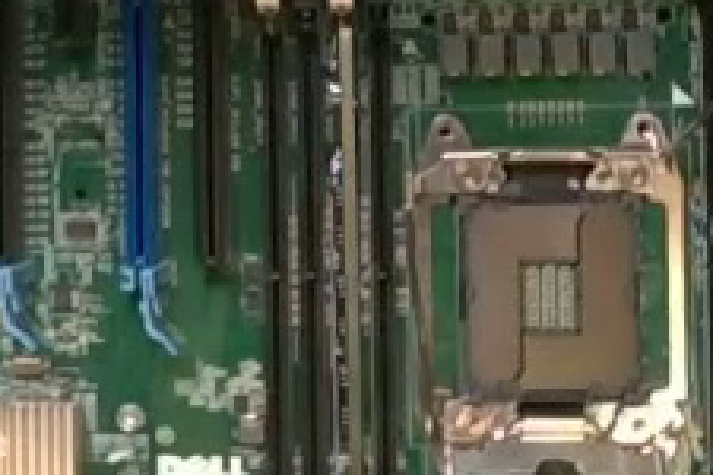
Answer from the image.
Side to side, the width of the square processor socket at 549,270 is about 49 millimeters.
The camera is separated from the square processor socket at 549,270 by 355 millimeters.
